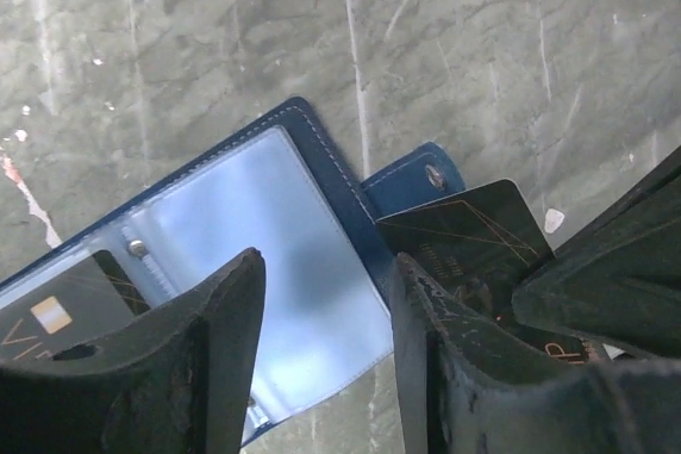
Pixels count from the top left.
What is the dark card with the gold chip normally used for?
Making payments

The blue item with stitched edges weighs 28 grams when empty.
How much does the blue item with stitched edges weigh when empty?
It weighs 28 grams when empty.

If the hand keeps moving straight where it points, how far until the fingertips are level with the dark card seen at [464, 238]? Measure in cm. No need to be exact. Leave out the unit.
1

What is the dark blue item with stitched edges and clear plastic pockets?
It is an open card holder.

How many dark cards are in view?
There are two dark cards.

